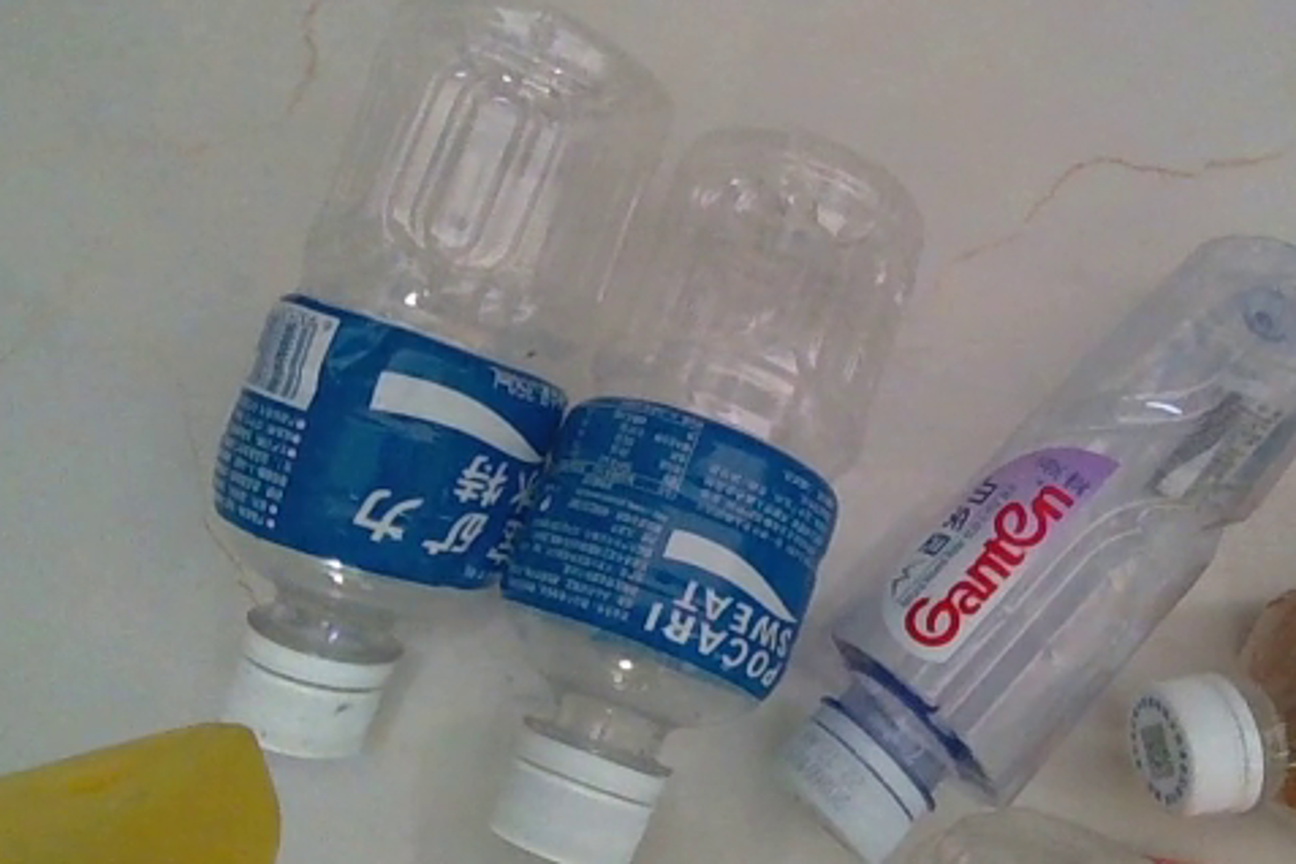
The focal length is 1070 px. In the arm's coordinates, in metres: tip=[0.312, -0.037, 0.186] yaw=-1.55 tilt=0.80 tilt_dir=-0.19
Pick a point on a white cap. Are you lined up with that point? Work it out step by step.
White cap: pixel (577, 808)
Where the gripper would land if lowered vertically: (670, 761)
Offset right in the picture ≈ -0.018 m
Offset up in the picture ≈ -0.008 m
Picture right, in the arm's axes = (cos(yaw), sin(yaw)) = (cos(-1.55), sin(-1.55)) = (0.021, -1.000)
Picture up, in the arm's axes = (-sin(yaw), cos(yaw)) = (1.000, 0.021)
Move = offset right * picture right + offset up * picture up = -0.018 * (0.021, -1.000) + (-0.008) * (1.000, 0.021) = (-0.008, 0.018) m
Goal = tip + move = (0.312, -0.037) + (-0.008, 0.018) = (0.304, -0.019) m
Distance to move = sqrt((-0.008)^2 + 0.018^2) = 0.01970 m
Lined up (within 0.02 m)? 0.01970 < 0.02, so yes
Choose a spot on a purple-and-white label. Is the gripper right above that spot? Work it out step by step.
Purple-and-white label: pixel (1017, 509)
Where the gripper would land if lowered vertically: (670, 761)
Offset right in the picture ≈ 0.073 m
Offset up in the picture ≈ 0.051 m
Picture right, in the arm's axes = (cos(yaw), sin(yaw)) = (cos(-1.55), sin(-1.55)) = (0.021, -1.000)
Picture up, in the arm's axes = (-sin(yaw), cos(yaw)) = (1.000, 0.021)
Move = offset right * picture right + offset up * picture up = 0.073 * (0.021, -1.000) + 0.051 * (1.000, 0.021) = (0.053, -0.072) m
Goal = tip + move = (0.312, -0.037) + (0.053, -0.072) = (0.365, -0.109) m
Distance to move = sqrt(0.053^2 + (-0.072)^2) = 0.089 m
Lined up (within 0.02 m)? 0.089 >= 0.02, so no
